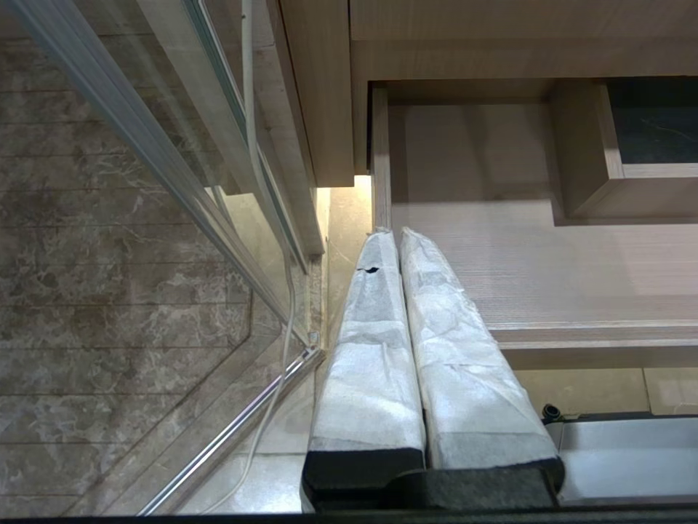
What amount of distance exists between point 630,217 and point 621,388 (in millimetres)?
353

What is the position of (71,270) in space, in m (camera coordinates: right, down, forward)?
(-0.532, 0.017, 0.900)

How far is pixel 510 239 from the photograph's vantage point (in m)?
0.639

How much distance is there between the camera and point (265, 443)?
804 mm

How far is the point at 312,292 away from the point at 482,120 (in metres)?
0.409

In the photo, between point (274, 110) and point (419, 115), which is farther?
point (419, 115)

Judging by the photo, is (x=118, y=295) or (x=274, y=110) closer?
(x=274, y=110)

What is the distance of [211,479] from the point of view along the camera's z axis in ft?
2.575

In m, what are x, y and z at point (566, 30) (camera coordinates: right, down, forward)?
(0.206, -0.218, 0.440)

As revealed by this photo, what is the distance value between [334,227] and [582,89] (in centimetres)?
49.8

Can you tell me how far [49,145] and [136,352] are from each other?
507 millimetres

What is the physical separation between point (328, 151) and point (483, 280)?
0.273 meters

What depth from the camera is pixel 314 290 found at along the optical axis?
2.815 feet

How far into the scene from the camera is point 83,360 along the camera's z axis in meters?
0.838

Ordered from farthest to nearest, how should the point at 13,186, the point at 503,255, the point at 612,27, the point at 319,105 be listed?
the point at 13,186 → the point at 503,255 → the point at 319,105 → the point at 612,27

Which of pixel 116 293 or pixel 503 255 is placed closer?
pixel 503 255

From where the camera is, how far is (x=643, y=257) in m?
0.627

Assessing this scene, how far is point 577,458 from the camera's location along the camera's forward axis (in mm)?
560

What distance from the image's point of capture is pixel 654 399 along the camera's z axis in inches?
31.74

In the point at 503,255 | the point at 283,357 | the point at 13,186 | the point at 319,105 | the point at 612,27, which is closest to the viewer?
the point at 612,27

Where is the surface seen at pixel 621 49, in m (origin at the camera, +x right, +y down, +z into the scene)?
(0.275, -0.214, 0.468)

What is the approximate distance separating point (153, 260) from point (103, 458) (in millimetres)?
354

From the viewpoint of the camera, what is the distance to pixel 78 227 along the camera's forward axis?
36.61 inches
